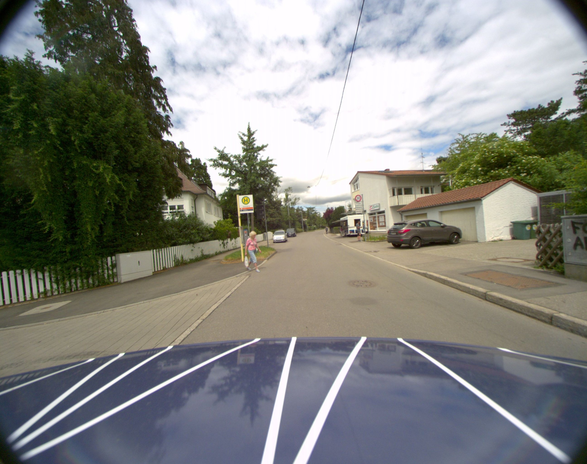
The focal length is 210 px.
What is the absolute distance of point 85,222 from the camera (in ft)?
22.1

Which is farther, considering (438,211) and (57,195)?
(438,211)

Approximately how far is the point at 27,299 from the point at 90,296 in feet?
5.29

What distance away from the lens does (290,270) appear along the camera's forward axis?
28.6 feet

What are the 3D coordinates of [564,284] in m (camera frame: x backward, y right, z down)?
(-4.35, 5.71, 1.07)

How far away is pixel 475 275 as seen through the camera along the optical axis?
5.87 m

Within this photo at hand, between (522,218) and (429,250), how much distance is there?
6.14 m

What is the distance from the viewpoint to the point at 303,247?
20.1 metres

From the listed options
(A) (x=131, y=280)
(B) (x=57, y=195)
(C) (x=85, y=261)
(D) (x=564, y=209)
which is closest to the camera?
(D) (x=564, y=209)

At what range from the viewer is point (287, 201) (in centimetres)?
6436

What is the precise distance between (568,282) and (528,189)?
11881 mm

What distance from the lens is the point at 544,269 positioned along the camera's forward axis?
5073mm

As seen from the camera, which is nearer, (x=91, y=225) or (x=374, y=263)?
(x=91, y=225)

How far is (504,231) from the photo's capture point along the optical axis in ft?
38.7

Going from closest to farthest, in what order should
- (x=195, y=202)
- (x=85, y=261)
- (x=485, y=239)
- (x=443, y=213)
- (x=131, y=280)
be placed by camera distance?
1. (x=85, y=261)
2. (x=131, y=280)
3. (x=485, y=239)
4. (x=443, y=213)
5. (x=195, y=202)

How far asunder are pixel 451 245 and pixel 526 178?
7.94 metres

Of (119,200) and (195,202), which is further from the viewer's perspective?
(195,202)

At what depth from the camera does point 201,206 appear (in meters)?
24.8

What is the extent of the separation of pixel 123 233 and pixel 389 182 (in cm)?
2721

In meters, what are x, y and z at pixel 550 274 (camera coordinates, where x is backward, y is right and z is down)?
(-4.95, 6.16, 0.97)

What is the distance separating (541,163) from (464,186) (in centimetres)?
392

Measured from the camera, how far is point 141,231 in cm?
897

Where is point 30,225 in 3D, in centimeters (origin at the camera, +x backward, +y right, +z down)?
(-661, -846, -30)
